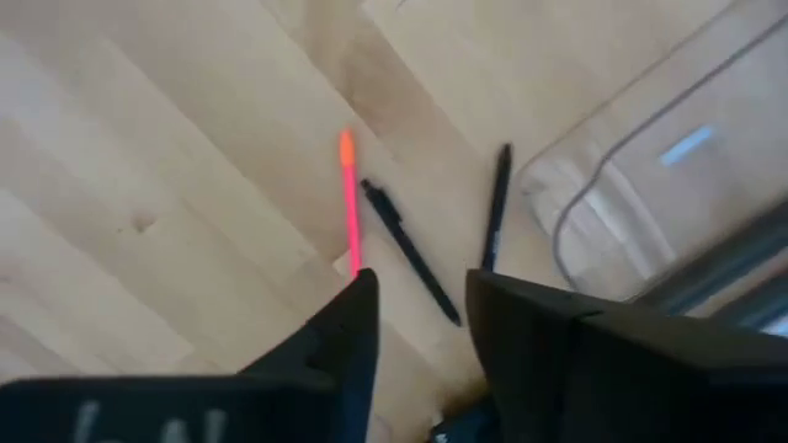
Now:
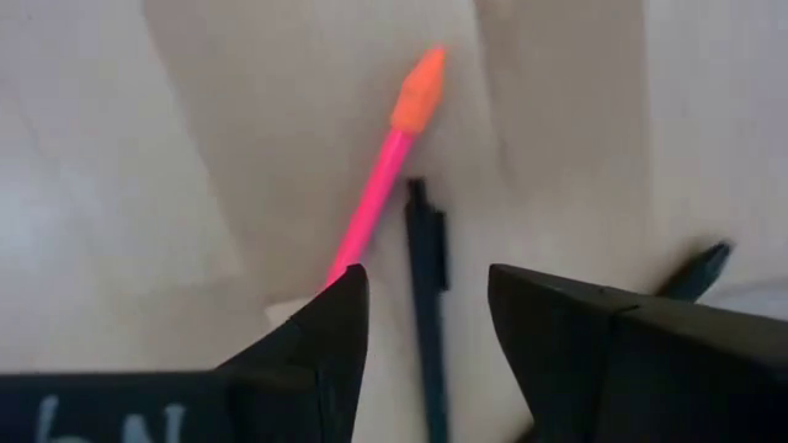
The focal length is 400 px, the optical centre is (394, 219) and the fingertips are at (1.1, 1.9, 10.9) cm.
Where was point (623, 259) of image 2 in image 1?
[465, 172]
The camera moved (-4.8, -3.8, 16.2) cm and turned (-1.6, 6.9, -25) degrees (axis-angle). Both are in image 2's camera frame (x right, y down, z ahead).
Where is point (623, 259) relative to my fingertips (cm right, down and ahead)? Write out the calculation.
In image 1: (465, 172)
Lens distortion: small
With the camera's turn undone = (465, 172) rotated by (1.6, -6.9, 25) degrees = (433, 186)
Parallax in x = 433 - 623 = -190 px
Pixels from centre = 433 - 394 = 39 px
Depth = (focal length * move right - pixels from centre * move ahead) / parallax = (400 * (-4.8) - 39 * 16.2) / (-190) = (-1920 - 631.8) / (-190) = -2551.8 / (-190) = 13.4 cm
Right of the camera = (x - centre x) * depth / focal length = (623 - 394) * 13.4 / 400 = 7.7 cm
Down from the camera = (y - centre y) * depth / focal length = (259 - 219) * 13.4 / 400 = 1.3 cm
Offset = (right, down, depth) - fingertips = (7.7, 1.3, 13.4) - (1.1, 1.9, 10.9) = (6.6, -0.6, 2.5) cm
Would closing now pinch that exact spot? no
